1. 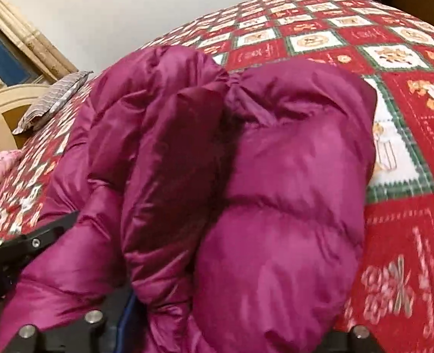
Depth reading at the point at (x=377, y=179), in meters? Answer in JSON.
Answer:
{"result_m": 0.122}
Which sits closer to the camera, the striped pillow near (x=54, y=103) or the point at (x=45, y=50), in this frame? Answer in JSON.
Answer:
{"result": "striped pillow near (x=54, y=103)"}
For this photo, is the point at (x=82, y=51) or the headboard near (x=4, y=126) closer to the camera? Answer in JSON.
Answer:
{"result": "headboard near (x=4, y=126)"}
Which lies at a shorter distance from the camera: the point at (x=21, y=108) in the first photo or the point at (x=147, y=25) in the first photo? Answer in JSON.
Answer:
{"result": "point at (x=21, y=108) in the first photo"}
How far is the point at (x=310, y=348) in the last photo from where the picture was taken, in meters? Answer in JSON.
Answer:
{"result_m": 0.057}
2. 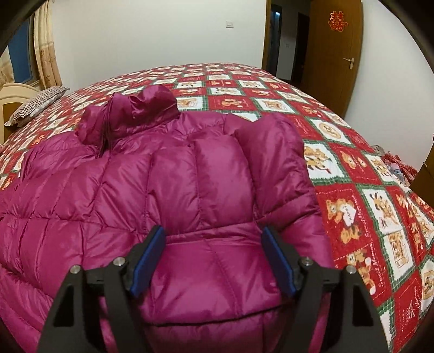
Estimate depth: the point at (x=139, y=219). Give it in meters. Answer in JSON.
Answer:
{"result_m": 0.115}
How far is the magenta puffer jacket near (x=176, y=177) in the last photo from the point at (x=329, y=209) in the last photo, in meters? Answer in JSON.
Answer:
{"result_m": 0.149}
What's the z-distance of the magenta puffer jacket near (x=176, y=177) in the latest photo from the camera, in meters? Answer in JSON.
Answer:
{"result_m": 0.134}
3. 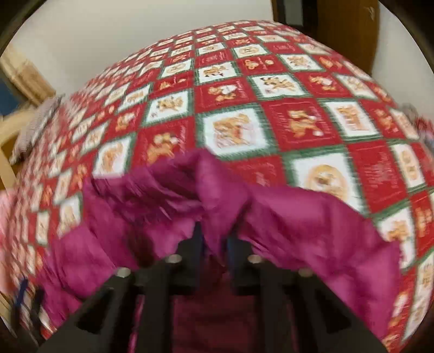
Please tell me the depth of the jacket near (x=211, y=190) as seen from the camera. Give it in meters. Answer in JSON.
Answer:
{"result_m": 0.118}
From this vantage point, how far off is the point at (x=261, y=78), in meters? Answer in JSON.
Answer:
{"result_m": 0.252}
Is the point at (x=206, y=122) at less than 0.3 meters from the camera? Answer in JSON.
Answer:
{"result": true}
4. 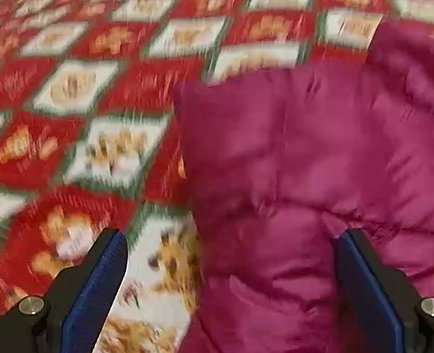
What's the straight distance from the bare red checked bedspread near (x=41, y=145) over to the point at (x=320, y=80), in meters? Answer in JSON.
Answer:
{"result_m": 0.235}
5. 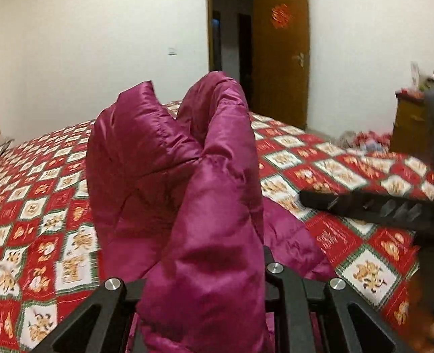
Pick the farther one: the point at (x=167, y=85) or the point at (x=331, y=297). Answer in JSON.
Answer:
{"result": "point at (x=167, y=85)"}
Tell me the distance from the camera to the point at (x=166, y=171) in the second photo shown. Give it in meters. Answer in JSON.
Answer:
{"result_m": 0.138}
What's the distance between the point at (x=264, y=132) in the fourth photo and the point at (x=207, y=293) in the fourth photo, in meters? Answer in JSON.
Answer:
{"result_m": 0.091}
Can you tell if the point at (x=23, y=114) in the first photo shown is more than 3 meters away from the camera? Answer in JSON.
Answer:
{"result": false}
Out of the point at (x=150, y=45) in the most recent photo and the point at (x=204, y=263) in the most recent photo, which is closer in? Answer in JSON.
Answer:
{"result": "point at (x=204, y=263) in the most recent photo"}
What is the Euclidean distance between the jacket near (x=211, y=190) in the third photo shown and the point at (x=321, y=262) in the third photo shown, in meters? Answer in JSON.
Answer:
{"result_m": 0.109}
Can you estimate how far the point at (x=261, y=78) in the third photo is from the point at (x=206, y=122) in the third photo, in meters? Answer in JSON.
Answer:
{"result_m": 0.148}
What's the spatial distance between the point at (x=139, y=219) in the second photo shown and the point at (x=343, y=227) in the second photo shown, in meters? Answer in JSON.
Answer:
{"result_m": 0.182}
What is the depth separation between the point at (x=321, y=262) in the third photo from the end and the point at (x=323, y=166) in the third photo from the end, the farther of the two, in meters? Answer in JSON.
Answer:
{"result_m": 0.054}
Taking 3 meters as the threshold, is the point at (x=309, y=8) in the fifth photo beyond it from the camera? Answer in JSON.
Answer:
{"result": false}
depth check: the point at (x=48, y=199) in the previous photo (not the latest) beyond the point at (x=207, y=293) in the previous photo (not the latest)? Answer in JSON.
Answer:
{"result": true}
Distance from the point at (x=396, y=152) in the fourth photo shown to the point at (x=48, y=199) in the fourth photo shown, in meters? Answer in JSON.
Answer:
{"result_m": 0.238}
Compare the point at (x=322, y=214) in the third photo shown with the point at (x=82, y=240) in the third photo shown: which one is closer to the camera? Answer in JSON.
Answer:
{"result": "point at (x=322, y=214) in the third photo shown"}
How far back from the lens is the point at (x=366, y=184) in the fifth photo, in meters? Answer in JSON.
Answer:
{"result_m": 0.383}
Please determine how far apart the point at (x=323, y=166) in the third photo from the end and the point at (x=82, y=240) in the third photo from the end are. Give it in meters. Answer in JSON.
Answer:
{"result_m": 0.306}
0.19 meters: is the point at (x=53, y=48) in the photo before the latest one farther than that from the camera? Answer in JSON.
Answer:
{"result": true}
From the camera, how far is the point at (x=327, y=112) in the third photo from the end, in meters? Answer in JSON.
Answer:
{"result_m": 0.190}
